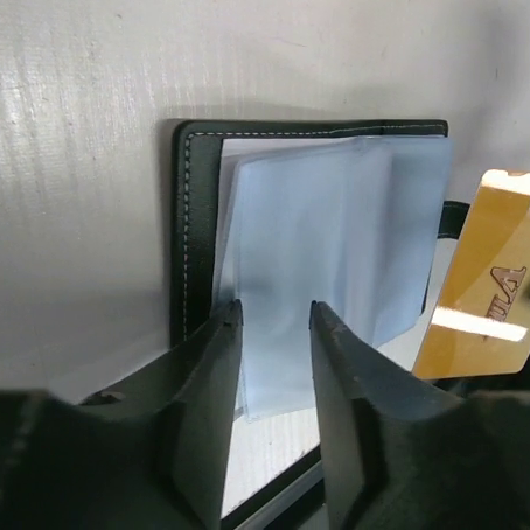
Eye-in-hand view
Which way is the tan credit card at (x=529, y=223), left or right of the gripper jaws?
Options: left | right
right
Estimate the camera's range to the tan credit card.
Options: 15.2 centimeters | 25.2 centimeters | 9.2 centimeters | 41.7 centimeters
15.2 centimeters
